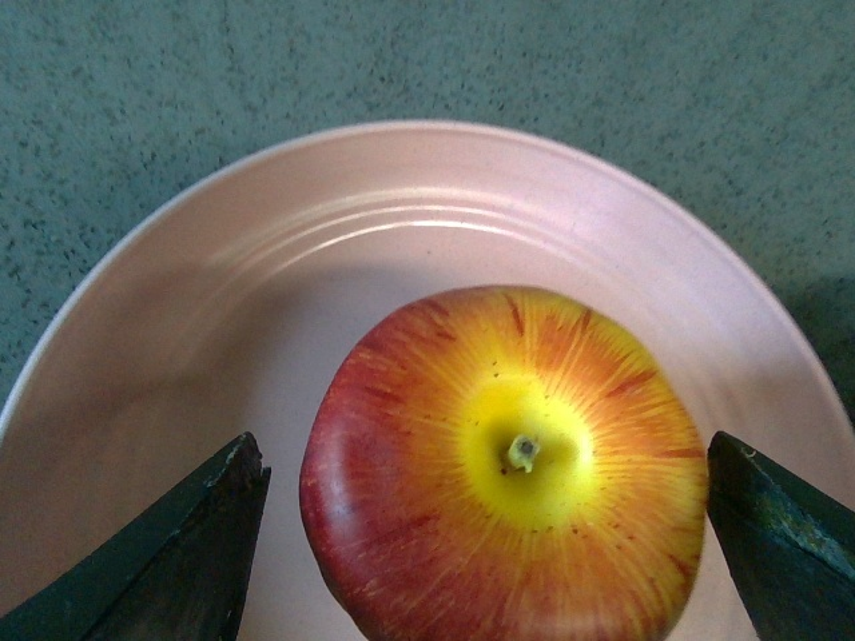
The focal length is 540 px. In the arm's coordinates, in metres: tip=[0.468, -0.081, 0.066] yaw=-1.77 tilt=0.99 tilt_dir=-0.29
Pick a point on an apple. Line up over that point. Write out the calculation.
Apple: at (502, 466)
Where the gripper would land: (474, 440)
Gap right in the picture ≈ -0.001 m
Gap up in the picture ≈ -0.009 m
Picture right, in the arm's axes = (cos(yaw), sin(yaw)) = (cos(-1.77), sin(-1.77)) = (-0.198, -0.980)
Picture up, in the arm's axes = (-sin(yaw), cos(yaw)) = (0.980, -0.198)
Move = gap right × picture right + gap up × picture up = -0.001 × (-0.198, -0.980) + (-0.009) × (0.980, -0.198) = (-0.009, 0.003) m
Goal = tip + move = (0.468, -0.081) + (-0.009, 0.003) = (0.459, -0.078) m
Distance to move = √((-0.009)² + 0.003²) = 0.009 m
Lined up before moving (within 0.02 m)? 0.009 < 0.02, so yes
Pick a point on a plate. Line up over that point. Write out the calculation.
Plate: at (201, 294)
Where the gripper would land: (474, 440)
Gap right in the picture ≈ -0.064 m
Gap up in the picture ≈ 0.041 m
Picture right, in the arm's axes = (cos(yaw), sin(yaw)) = (cos(-1.77), sin(-1.77)) = (-0.198, -0.980)
Picture up, in the arm's axes = (-sin(yaw), cos(yaw)) = (0.980, -0.198)
Move = gap right × picture right + gap up × picture up = -0.064 × (-0.198, -0.980) + 0.041 × (0.980, -0.198) = (0.053, 0.055) m
Goal = tip + move = (0.468, -0.081) + (0.053, 0.055) = (0.521, -0.026) m
Distance to move = √(0.053² + 0.055²) = 0.076 m
Lined up before moving (within 0.02 m)? 0.076 ≥ 0.02, so no
